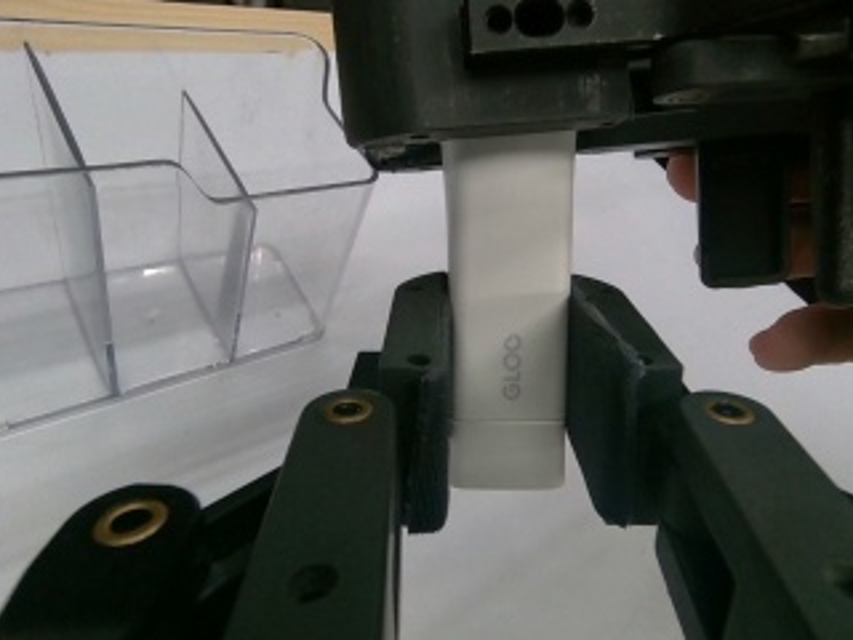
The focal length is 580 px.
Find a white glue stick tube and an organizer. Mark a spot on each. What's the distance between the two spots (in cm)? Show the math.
White glue stick tube: at (507, 174), depth ≈ 8.8 cm
Organizer: at (137, 182), depth ≈ 13.9 cm
Offset in the image plane ≈ 8.6 cm
Depth offset = 13.9 - 8.8 = 5.1 cm
Total distance = sqrt(offset in the image plane^2 + depth offset^2) = sqrt(8.6^2 + 5.1^2) = 10.0 cm
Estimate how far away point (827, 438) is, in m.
0.332
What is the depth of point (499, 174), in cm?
8.8
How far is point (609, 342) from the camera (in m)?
0.082
